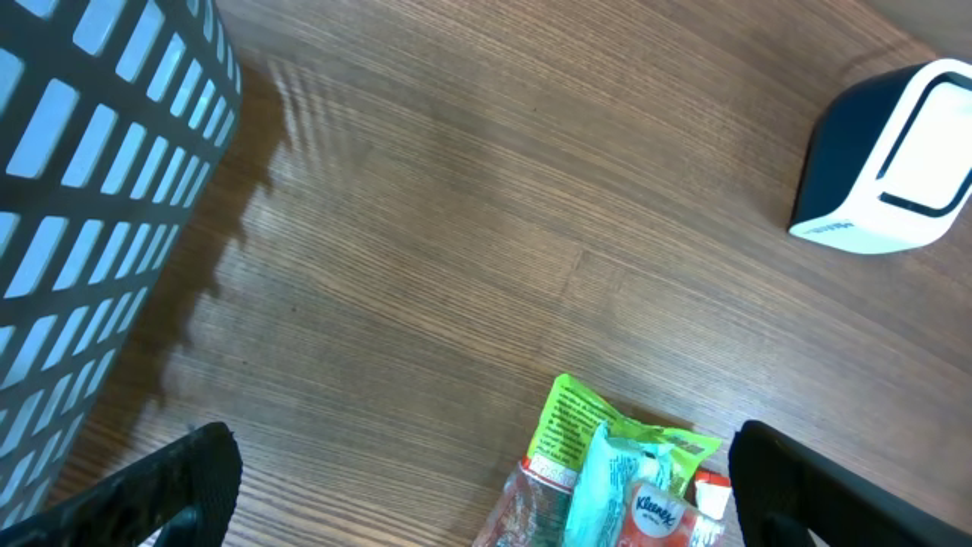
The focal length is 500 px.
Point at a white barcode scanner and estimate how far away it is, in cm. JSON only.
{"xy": [896, 160], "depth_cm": 31.8}
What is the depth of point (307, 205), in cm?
31.9
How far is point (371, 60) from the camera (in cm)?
32.2
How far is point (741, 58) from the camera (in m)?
0.376
